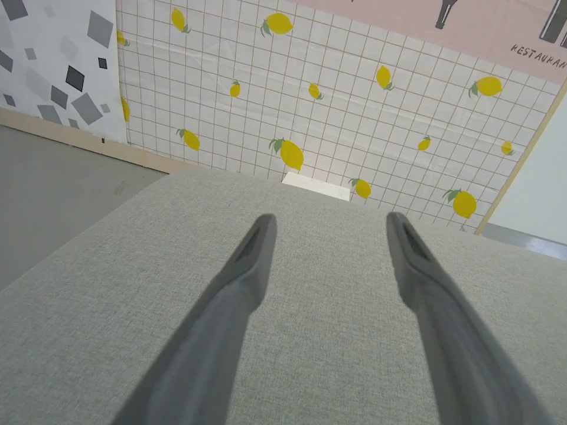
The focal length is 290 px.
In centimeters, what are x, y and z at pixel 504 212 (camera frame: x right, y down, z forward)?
(85.3, 0.0, 102.2)

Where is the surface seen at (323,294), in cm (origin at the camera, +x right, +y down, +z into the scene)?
(3.8, 7.7, 27.0)

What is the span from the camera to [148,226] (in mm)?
334

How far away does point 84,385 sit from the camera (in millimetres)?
195

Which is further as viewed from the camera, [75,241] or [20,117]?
[20,117]

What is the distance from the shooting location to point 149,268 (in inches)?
11.05

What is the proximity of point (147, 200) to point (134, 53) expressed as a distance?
73.3 cm

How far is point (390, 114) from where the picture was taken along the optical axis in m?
0.798

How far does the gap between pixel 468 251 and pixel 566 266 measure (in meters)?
0.178

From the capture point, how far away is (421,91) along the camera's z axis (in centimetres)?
74.6

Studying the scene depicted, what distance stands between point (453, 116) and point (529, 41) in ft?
0.810

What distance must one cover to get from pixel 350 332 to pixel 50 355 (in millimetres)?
214

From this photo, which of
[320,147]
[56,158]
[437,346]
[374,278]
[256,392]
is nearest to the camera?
[437,346]

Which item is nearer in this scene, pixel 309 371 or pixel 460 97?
pixel 309 371

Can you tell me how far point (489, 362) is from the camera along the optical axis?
5.8 cm

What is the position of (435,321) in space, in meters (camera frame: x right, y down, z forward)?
(0.040, 0.029, 0.073)

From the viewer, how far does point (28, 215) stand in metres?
0.843

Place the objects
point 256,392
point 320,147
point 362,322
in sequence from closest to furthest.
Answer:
1. point 256,392
2. point 362,322
3. point 320,147

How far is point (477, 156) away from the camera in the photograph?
0.789 m

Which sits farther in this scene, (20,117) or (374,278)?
(20,117)

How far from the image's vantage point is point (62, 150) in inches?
44.34

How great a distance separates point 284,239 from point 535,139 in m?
0.850

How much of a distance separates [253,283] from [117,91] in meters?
1.096
